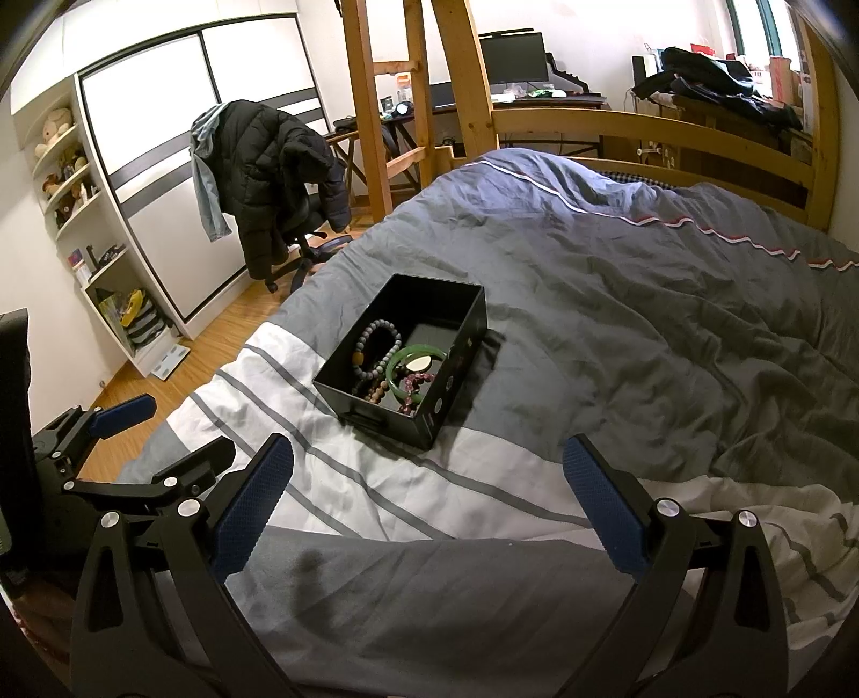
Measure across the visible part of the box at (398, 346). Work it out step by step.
Real span ≈ 13.4 cm
Opposite edges: (353, 325), (464, 378)
Span in the image = √((464 - 353)² + (378 - 325)²) = 123 px
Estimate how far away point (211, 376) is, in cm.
135.7
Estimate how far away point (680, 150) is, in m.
0.61
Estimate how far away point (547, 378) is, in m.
0.33
